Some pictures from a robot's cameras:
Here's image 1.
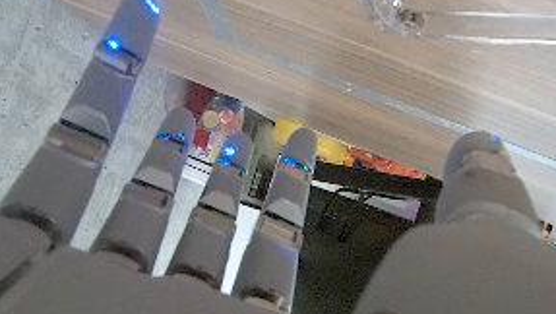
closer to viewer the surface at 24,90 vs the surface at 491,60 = surface at 491,60
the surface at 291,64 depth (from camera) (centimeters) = 38.2
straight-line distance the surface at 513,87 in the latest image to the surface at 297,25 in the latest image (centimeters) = 13.8
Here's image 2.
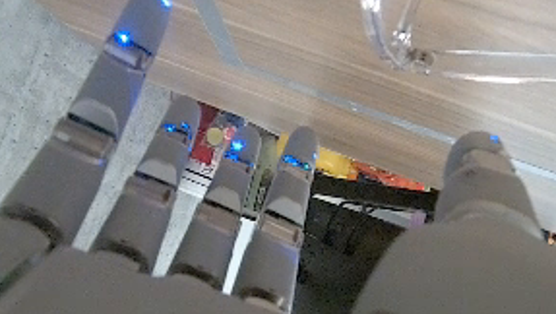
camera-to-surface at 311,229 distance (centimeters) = 105.7
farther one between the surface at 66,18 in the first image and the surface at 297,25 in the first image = surface at 66,18 in the first image
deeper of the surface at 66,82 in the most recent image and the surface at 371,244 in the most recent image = surface at 371,244 in the most recent image
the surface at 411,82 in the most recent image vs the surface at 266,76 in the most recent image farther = surface at 266,76 in the most recent image
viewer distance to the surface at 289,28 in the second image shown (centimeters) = 27.5
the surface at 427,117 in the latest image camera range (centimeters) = 33.1
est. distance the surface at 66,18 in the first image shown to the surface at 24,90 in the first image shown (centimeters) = 9.7
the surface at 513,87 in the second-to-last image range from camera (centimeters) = 25.5
